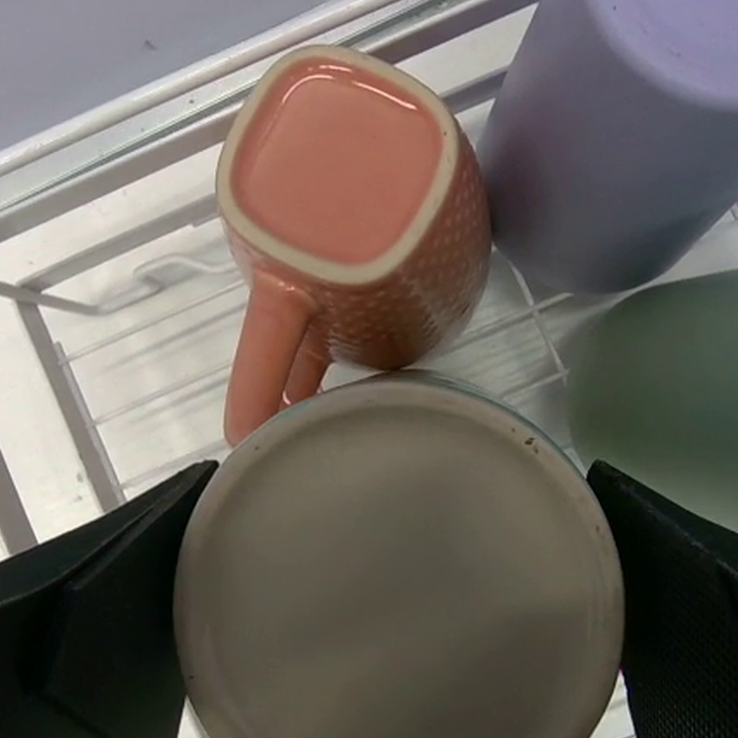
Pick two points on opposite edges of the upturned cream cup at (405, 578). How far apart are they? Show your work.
True size ≈ 6.8 cm
Opposite edges: (176, 578), (621, 578)
Size in the image = 621 - 176 = 445 px
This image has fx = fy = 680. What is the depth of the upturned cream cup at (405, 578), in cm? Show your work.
Depth = focal length × true size / size in the image = 680 × 6.8 / 445 = 10.4 cm
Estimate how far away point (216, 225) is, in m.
0.298
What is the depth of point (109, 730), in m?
0.093
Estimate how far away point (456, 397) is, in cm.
10.3
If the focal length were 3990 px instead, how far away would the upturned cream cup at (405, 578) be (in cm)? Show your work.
Depth = focal length × true size / size in the image = 3990 × 6.8 / 445 = 61.0 cm
